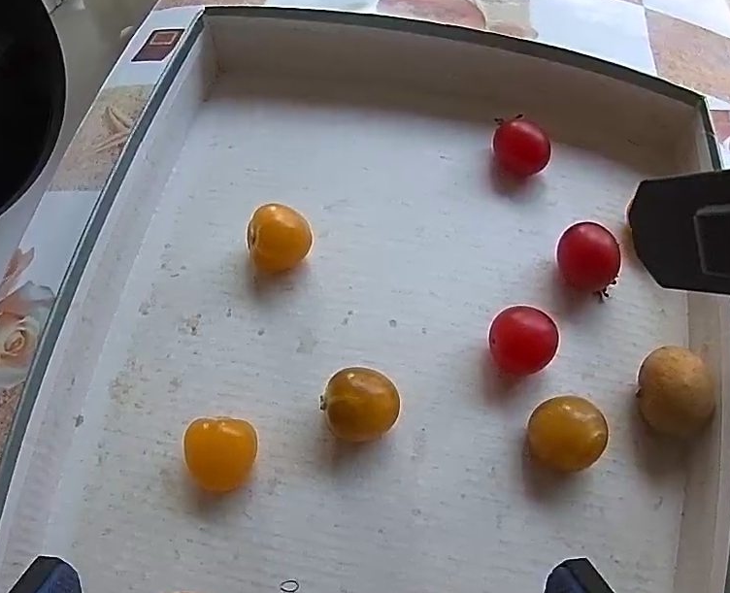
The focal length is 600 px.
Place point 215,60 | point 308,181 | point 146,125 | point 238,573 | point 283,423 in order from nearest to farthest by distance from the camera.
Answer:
point 238,573 → point 283,423 → point 146,125 → point 308,181 → point 215,60

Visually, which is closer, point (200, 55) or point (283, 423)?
point (283, 423)

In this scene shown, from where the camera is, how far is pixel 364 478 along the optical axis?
0.17 metres

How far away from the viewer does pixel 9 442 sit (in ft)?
0.47

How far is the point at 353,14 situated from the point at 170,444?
0.575 feet

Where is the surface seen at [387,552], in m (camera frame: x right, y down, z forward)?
(0.007, 0.073, 0.160)

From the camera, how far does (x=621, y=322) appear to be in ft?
0.65

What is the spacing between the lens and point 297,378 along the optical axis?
0.18m

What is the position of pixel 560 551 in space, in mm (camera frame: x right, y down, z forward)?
(60, 74, 161)

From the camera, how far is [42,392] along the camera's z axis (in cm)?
15.6

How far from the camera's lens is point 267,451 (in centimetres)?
17.4

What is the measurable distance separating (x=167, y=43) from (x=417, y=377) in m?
0.21

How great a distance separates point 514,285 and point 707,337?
0.234 ft

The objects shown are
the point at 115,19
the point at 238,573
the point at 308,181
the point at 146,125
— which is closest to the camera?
the point at 238,573

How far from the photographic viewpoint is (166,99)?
0.21m

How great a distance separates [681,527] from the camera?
0.17 metres

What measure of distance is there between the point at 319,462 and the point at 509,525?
0.197 ft

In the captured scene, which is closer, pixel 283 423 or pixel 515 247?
pixel 283 423

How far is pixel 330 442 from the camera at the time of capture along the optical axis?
17.5 cm

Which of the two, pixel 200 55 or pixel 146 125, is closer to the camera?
pixel 146 125

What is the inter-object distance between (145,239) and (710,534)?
8.50 inches

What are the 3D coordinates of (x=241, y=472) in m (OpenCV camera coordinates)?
(-0.035, 0.049, 0.161)

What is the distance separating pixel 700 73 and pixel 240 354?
0.888ft
